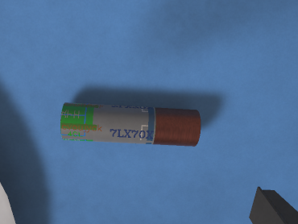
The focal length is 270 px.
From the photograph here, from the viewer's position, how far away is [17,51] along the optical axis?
127mm

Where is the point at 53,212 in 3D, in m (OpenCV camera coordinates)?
(-0.059, 0.062, 0.159)

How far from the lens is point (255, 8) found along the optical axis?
13.1 centimetres

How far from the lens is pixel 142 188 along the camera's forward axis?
158 mm

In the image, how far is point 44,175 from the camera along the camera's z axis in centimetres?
15.0

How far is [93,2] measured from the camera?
0.123m

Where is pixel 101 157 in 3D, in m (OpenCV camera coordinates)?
(-0.027, 0.025, 0.149)

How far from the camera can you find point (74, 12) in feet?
0.406

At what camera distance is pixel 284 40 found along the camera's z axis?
13.7cm

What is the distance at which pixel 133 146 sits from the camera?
14.9cm

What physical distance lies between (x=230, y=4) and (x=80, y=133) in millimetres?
89
